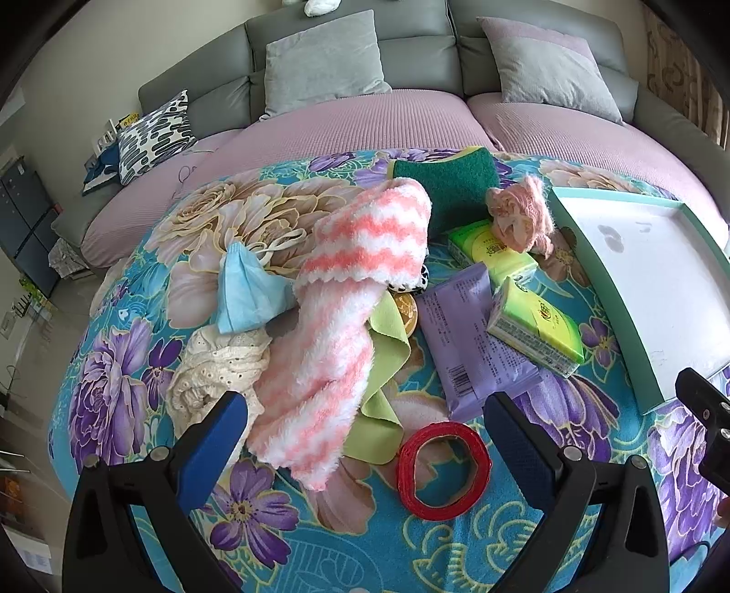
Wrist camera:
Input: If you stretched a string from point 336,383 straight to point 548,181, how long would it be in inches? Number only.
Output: 13.2
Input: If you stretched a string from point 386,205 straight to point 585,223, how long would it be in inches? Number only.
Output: 9.4
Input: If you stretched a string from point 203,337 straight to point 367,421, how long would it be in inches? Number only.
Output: 5.3
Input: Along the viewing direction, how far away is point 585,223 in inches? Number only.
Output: 8.5
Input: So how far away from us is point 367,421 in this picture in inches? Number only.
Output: 6.3
